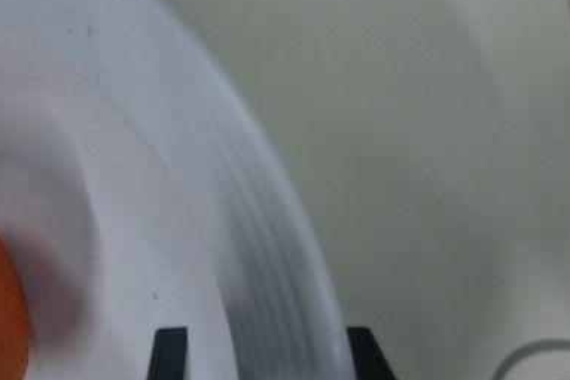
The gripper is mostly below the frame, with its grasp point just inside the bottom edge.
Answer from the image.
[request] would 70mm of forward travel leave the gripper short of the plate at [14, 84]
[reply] No.
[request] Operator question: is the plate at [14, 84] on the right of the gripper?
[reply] No.
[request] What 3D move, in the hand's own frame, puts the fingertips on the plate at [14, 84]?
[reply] 69mm left, 63mm up, 49mm forward.
